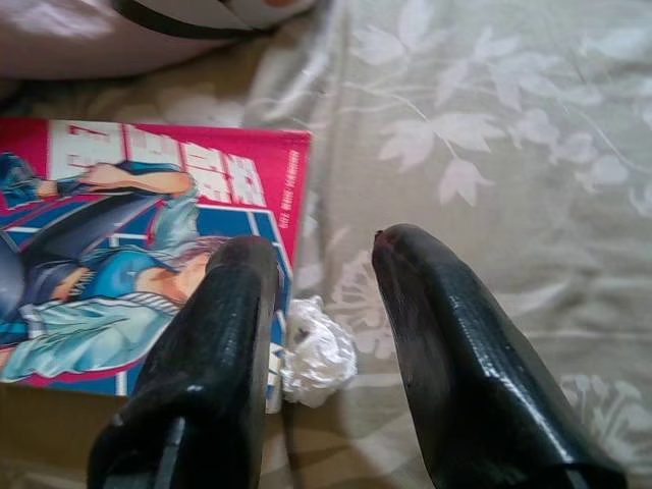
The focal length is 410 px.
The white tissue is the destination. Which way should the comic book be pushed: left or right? Right
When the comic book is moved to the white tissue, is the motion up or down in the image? Down
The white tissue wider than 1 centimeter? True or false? True
